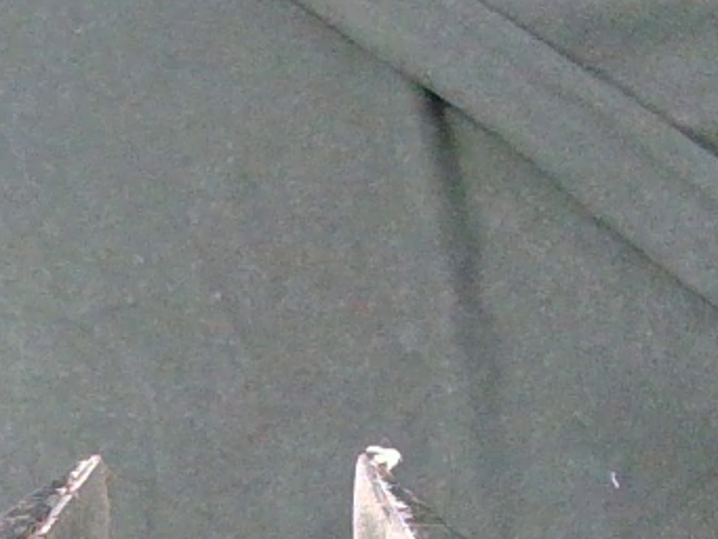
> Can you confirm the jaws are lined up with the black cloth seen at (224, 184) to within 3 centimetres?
No
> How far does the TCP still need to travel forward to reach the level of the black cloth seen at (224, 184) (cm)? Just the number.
16.6
